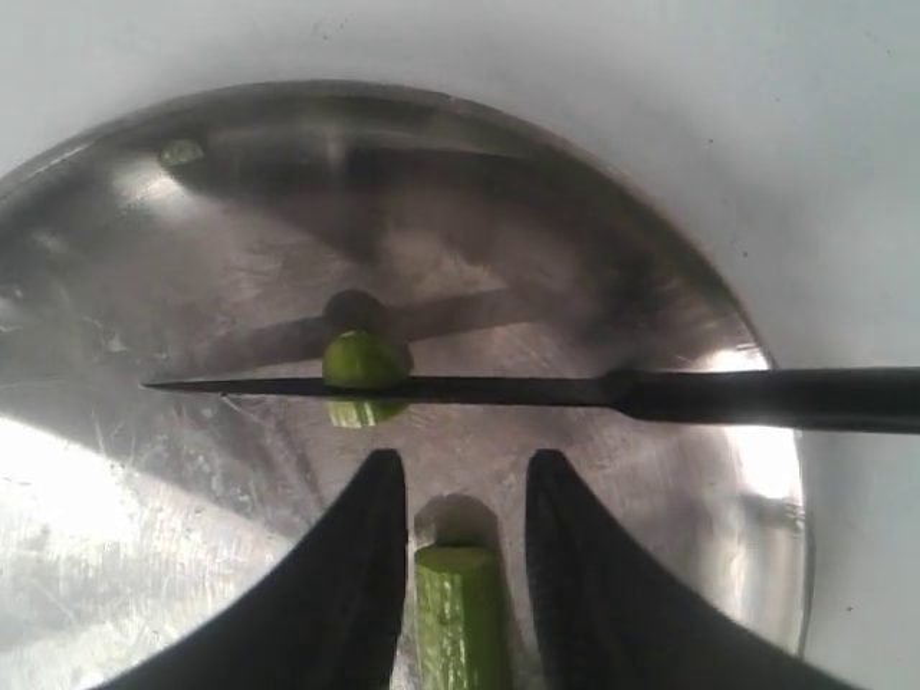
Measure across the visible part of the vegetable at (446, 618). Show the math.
Physical size ≈ 2.2 cm
Opposite edges: (417, 621), (501, 615)
Apparent size = sqrt((501 - 417)^2 + (621 - 615)^2) = 84 px
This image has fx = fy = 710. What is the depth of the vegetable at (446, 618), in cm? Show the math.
Distance from the camera = focal length * physical size / apparent size = 710 * 2.2 / 84 = 18.6 cm
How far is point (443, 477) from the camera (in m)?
0.194
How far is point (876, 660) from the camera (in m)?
0.216
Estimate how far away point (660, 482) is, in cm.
20.3
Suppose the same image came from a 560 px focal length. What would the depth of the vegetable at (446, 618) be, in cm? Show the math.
Distance from the camera = focal length * physical size / apparent size = 560 * 2.2 / 84 = 14.7 cm
